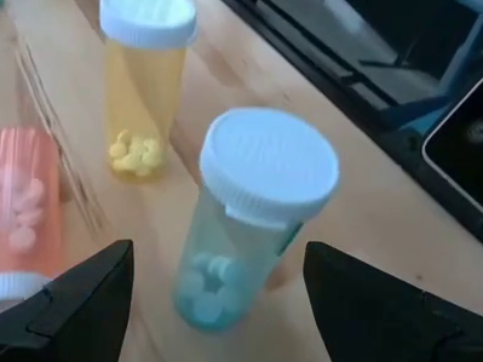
[request] For alignment with the upright blue-green bottle at x=252, y=219, how should the TCP move sideways and vertically in the tool frame?
[reply] Relative to where the gripper currently aims, the upright blue-green bottle at x=252, y=219 lies 0.1 cm to the right and 2.6 cm up.
[request] Robot, how far are your fingertips from the upright yellow bottle at x=142, y=78?
[reply] From the fingertips, the distance to the upright yellow bottle at x=142, y=78 comes to 5.8 cm.
[request] How far is the upright blue-green bottle at x=252, y=219 from me, looking through this camera?
[reply] By my estimate, the upright blue-green bottle at x=252, y=219 is 7.2 cm from the camera.
